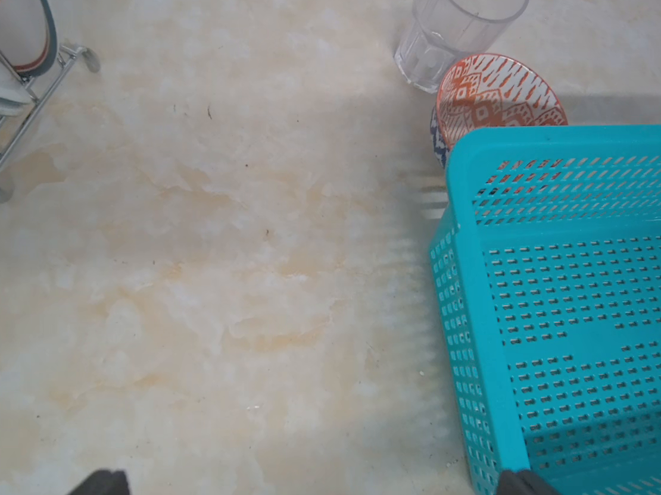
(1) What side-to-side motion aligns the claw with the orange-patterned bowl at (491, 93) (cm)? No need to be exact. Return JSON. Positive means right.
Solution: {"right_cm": 16}
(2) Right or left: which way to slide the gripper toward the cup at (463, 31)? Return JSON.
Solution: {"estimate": "right"}
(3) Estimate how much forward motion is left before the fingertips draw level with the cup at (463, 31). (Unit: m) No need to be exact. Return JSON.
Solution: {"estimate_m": 0.28}
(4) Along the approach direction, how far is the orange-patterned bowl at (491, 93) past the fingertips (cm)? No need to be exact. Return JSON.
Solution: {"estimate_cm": 30}
